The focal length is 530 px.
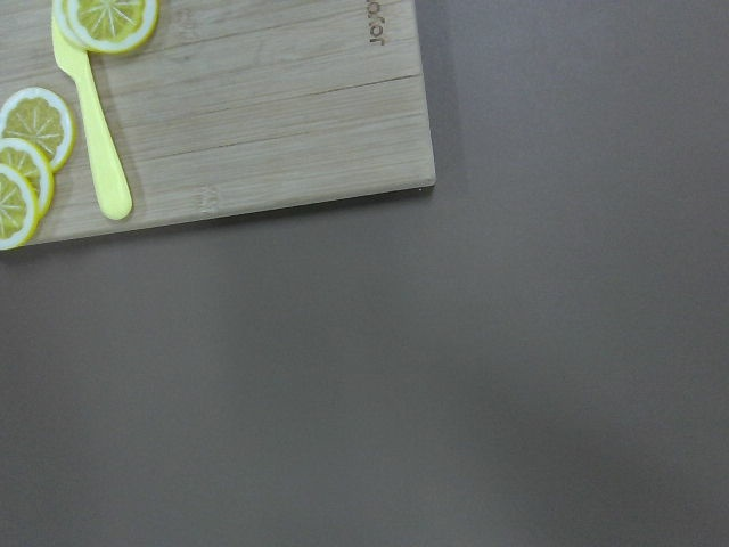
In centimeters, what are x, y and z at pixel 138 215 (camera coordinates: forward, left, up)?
(34.1, 14.7, 3.6)

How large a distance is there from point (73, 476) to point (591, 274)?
375 millimetres

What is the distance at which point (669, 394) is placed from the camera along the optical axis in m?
0.31

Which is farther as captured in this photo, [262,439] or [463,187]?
[262,439]

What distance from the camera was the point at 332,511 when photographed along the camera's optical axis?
346 mm

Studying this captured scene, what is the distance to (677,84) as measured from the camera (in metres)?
0.30

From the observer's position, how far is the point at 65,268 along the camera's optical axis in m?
0.36

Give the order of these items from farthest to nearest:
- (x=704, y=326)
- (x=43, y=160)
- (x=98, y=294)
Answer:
1. (x=98, y=294)
2. (x=43, y=160)
3. (x=704, y=326)

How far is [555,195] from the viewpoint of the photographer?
315mm

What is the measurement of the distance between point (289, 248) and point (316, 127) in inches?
3.08

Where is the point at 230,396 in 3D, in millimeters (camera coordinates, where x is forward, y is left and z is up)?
(352, 90, -83)

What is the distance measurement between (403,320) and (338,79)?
0.503ft

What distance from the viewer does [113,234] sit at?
1.172 feet

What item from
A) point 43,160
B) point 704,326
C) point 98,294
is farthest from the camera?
point 98,294

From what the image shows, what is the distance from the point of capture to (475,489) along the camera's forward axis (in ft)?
1.09

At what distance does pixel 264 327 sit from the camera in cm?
34.6

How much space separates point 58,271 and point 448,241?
0.27 meters

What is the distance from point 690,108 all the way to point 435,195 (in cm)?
15.3

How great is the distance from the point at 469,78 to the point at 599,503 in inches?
10.65

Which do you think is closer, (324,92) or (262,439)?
(324,92)

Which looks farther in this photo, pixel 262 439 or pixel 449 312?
pixel 262 439

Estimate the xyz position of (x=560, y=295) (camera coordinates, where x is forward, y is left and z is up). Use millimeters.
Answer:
(318, -118, -14)

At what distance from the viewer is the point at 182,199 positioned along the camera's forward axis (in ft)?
1.10
